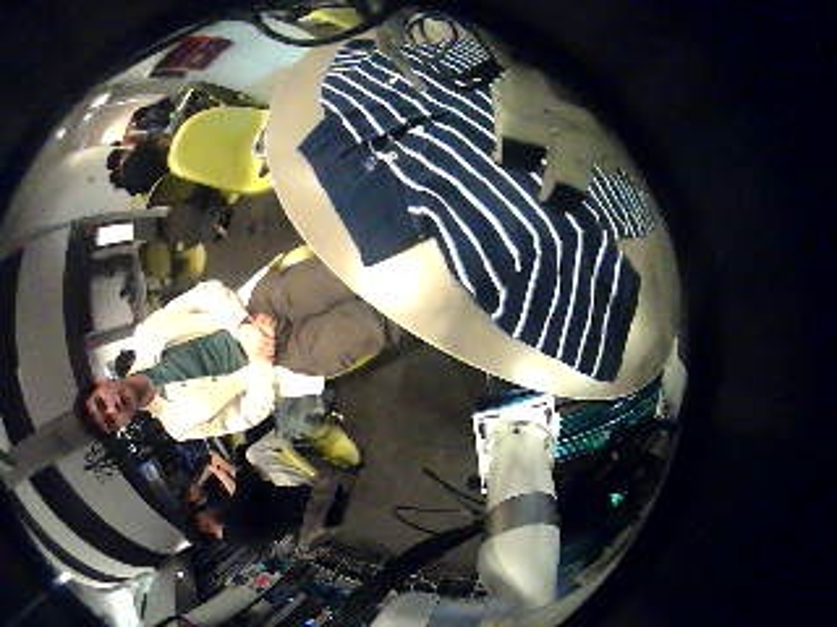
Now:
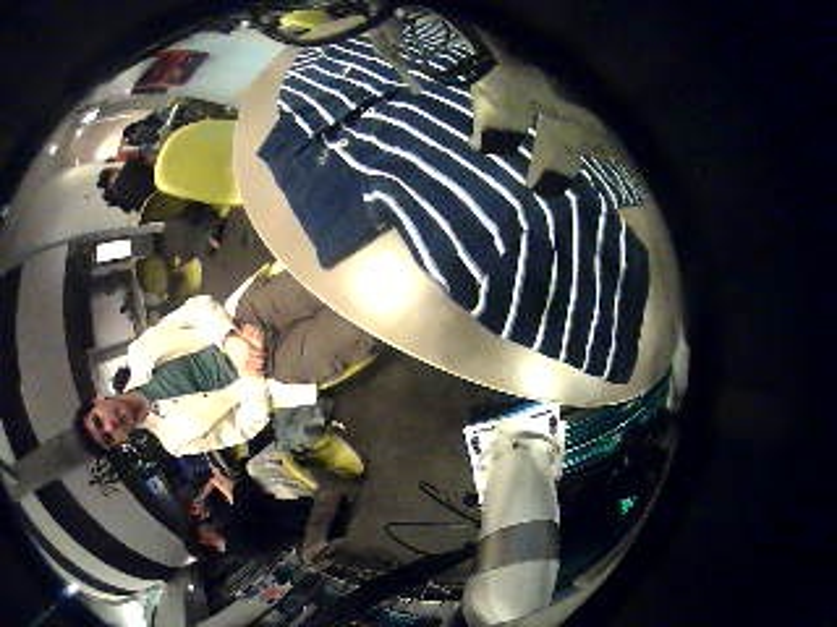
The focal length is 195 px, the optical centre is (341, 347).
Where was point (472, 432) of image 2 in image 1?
[478, 419]
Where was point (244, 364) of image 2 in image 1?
[255, 351]
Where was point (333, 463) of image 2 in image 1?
[330, 453]
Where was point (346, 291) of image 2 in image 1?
[384, 288]
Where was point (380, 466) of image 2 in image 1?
[377, 456]
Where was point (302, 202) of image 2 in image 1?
[345, 203]
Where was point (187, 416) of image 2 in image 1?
[193, 401]
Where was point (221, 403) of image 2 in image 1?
[230, 388]
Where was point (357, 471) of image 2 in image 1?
[352, 461]
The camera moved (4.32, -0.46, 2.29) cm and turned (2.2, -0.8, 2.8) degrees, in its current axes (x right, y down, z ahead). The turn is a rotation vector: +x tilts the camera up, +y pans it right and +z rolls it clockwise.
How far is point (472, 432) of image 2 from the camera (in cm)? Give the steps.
In image 1: (478, 419)
Lens distortion: too large to triangulate
Depth by eye ≈ 20.6 cm
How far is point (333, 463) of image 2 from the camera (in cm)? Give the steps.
In image 1: (330, 453)
Lens distortion: too large to triangulate
Depth by eye ≈ 130.9 cm
